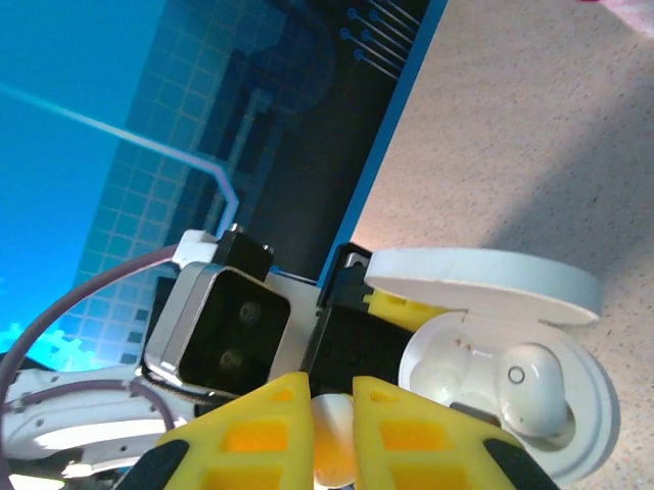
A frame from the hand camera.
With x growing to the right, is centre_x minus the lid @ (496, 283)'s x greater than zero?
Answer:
No.
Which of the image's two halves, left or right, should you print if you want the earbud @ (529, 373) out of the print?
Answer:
Left.
